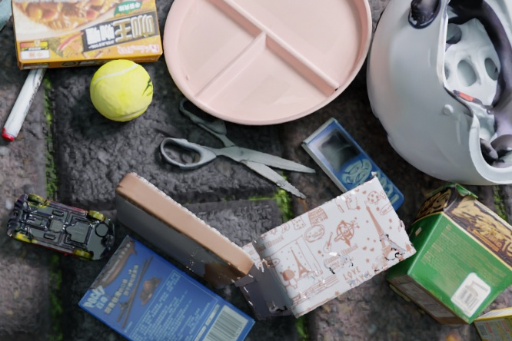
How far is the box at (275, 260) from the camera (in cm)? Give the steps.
Opposite edges: (117, 220), (404, 226)
Actual span across the view ≈ 27.0 cm
Span in the image = √((404 − 117)² + (226 − 220)²) = 287 px
Focal length ≈ 710 px
Distance from the camera = focal length × actual span / span in the image = 710 × 27.0 / 287 = 66.8 cm
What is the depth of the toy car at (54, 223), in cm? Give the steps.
Opposite edges: (10, 213), (114, 242)
Actual span across the view ≈ 10.9 cm
Span in the image = √((114 − 10)² + (242 − 213)²) = 108 px
Distance from the camera = focal length × actual span / span in the image = 710 × 10.9 / 108 = 71.7 cm
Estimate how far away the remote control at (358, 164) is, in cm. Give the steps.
Opposite edges: (321, 125), (397, 209)
Actual span across the view ≈ 12.6 cm
Span in the image = √((397 − 321)² + (209 − 125)²) = 113 px
Distance from the camera = focal length × actual span / span in the image = 710 × 12.6 / 113 = 79.2 cm
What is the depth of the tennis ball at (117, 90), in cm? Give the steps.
Opposite edges: (89, 89), (153, 89)
Actual span across the view ≈ 6.8 cm
Span in the image = 153 − 89 = 64 px
Distance from the camera = focal length × actual span / span in the image = 710 × 6.8 / 64 = 75.4 cm
